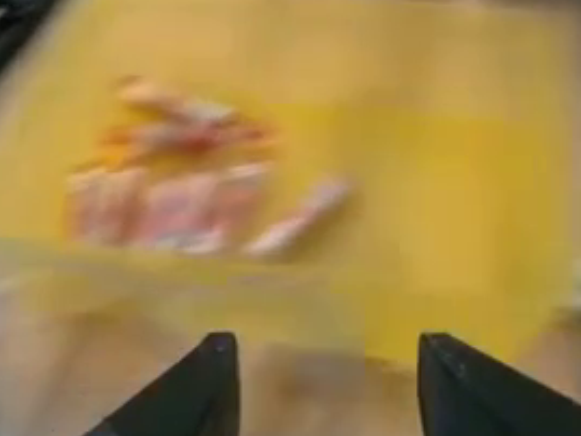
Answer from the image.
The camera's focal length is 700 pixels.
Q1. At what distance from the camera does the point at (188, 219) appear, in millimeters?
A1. 351 millimeters.

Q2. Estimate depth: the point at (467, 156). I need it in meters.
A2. 0.391 meters.

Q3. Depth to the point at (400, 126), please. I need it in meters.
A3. 0.408 meters.

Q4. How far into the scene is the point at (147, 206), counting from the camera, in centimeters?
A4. 35.8 centimeters.

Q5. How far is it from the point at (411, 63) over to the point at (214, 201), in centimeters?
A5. 15.2 centimeters.

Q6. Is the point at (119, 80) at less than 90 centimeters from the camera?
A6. Yep.

